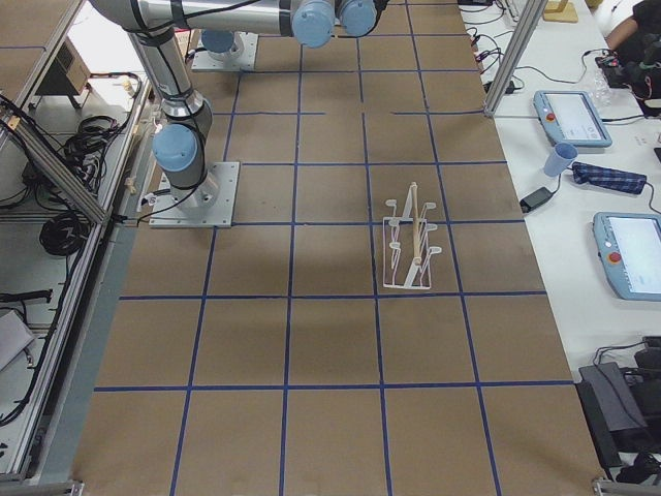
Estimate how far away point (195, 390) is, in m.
0.945
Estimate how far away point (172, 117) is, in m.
1.066
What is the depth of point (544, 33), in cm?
178.7
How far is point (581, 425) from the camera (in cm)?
89.6
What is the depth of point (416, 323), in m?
1.024
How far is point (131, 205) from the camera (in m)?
2.168
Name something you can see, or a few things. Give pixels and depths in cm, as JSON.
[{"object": "blue checkered pouch", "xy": [583, 173], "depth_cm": 133.0}, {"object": "blue cup on desk", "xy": [563, 153], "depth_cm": 131.3}, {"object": "black power adapter", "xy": [527, 204], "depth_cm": 127.5}, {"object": "white wire cup rack", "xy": [406, 238], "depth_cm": 114.6}, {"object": "far white base plate", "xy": [243, 55], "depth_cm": 156.9}, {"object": "aluminium frame post", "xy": [523, 42], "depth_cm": 114.9}]
